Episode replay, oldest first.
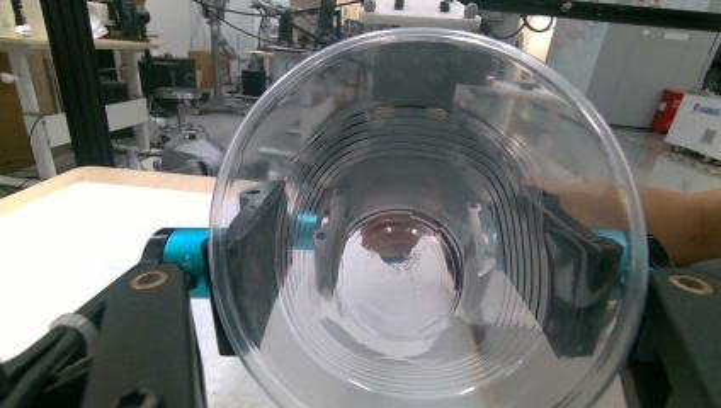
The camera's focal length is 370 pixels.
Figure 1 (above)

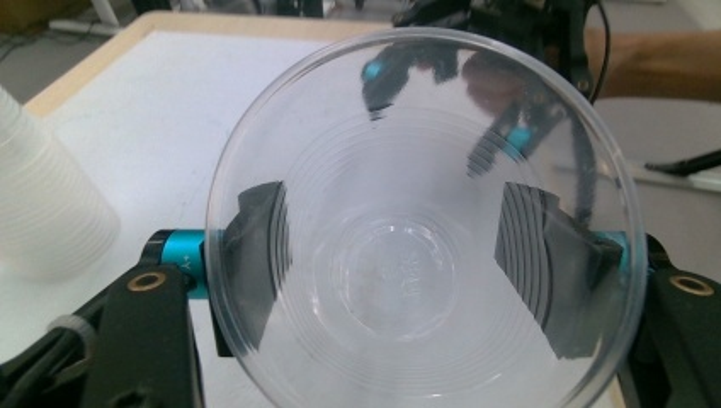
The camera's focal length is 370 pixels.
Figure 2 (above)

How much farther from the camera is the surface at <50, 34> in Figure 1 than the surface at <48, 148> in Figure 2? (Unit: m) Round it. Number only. 0.8
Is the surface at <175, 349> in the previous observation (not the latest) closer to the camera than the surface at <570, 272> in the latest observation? Yes
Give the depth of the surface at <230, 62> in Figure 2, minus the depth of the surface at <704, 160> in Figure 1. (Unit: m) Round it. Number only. -3.2
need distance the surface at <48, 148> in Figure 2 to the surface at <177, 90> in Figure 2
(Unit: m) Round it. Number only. 0.2
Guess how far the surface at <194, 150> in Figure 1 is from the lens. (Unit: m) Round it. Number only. 1.9
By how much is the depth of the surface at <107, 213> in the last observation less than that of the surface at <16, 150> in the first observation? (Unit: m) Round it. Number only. 1.7
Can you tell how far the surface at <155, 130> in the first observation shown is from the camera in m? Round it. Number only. 2.7
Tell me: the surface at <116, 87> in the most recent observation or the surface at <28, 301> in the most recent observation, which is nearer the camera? surface at <28, 301> in the most recent observation
